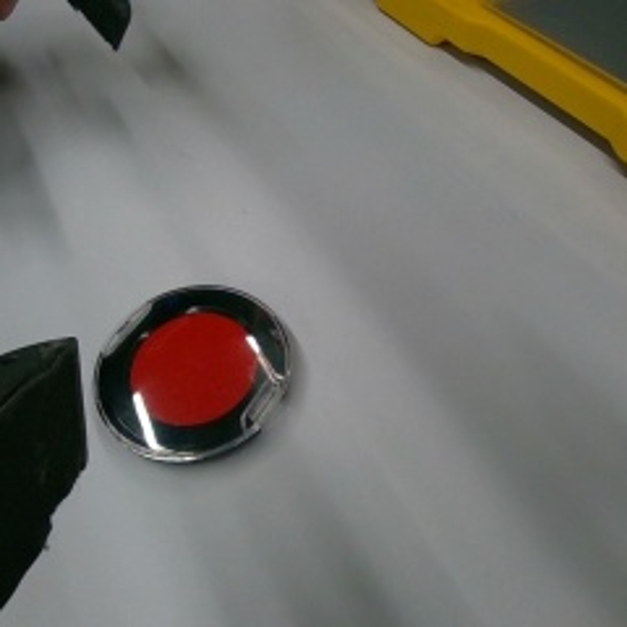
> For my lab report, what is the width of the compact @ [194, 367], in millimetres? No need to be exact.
60 mm
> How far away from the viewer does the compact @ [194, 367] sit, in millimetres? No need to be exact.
179 mm
